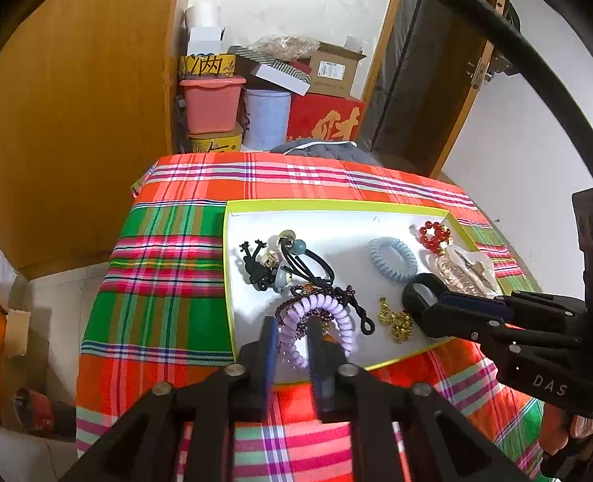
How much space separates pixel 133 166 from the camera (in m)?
0.510

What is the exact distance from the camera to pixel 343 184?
317 millimetres

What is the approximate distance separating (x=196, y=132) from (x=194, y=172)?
0.583 m

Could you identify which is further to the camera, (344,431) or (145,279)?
(145,279)

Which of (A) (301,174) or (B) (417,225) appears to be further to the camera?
(A) (301,174)

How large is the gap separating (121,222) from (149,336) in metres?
0.659

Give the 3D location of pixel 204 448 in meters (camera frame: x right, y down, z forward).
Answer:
(-0.022, 0.050, 0.039)

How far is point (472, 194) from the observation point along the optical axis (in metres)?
1.519

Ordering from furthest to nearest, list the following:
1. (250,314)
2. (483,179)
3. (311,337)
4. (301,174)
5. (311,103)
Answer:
1. (483,179)
2. (311,103)
3. (301,174)
4. (250,314)
5. (311,337)

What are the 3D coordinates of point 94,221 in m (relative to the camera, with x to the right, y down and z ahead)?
(-0.622, -0.074, 0.551)

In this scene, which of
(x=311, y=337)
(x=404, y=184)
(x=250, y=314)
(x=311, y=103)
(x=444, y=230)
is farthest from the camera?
(x=311, y=103)

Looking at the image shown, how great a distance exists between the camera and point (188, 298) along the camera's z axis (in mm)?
164

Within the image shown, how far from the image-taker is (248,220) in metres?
0.214

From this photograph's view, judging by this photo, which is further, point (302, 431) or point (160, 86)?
point (160, 86)

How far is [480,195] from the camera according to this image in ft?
4.738

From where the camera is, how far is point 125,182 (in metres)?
0.529

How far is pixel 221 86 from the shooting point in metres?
0.645

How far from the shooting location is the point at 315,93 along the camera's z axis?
90.3 cm

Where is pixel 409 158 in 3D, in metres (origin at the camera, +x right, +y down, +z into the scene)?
(0.979, -0.734, 1.857)

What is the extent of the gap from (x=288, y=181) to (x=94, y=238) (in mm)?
717

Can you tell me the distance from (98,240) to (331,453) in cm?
85.2

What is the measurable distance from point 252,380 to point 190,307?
107 mm

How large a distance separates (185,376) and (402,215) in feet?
0.865
